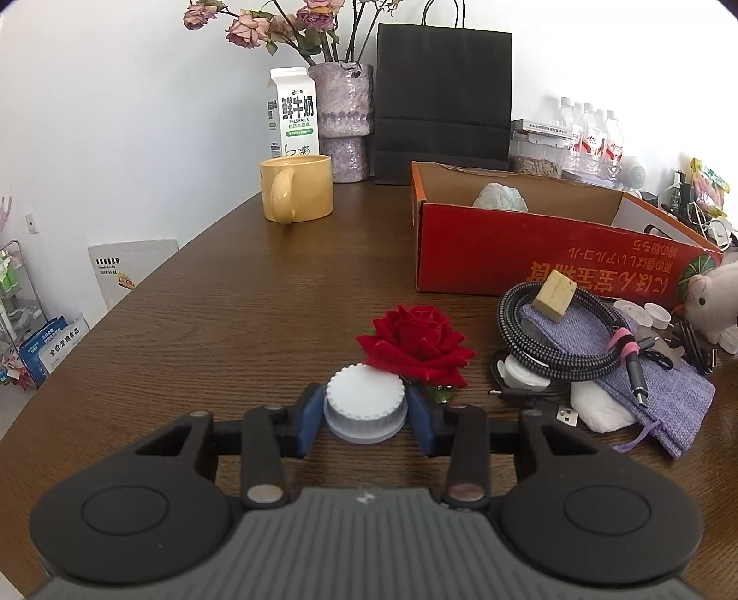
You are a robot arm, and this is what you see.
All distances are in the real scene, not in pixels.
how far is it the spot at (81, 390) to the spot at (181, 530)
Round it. 20 centimetres
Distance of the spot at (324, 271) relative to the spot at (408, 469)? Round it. 20 centimetres
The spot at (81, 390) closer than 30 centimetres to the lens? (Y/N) Y
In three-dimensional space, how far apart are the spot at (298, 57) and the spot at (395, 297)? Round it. 65 centimetres
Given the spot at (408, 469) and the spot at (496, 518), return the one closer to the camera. the spot at (496, 518)
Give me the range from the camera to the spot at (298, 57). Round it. 59 centimetres
